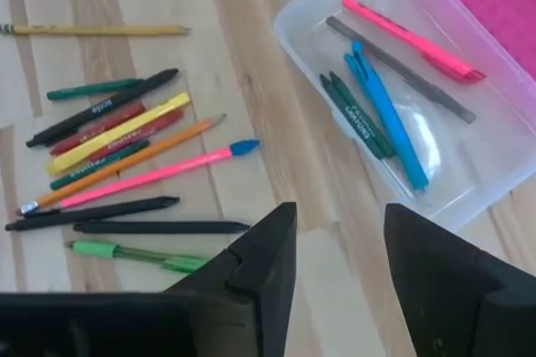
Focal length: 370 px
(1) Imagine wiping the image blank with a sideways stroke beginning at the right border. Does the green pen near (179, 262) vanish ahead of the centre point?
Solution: No.
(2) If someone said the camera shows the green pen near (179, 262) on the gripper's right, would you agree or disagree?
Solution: Disagree.
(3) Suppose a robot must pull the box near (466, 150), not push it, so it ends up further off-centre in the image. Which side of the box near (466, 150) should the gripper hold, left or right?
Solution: Right.
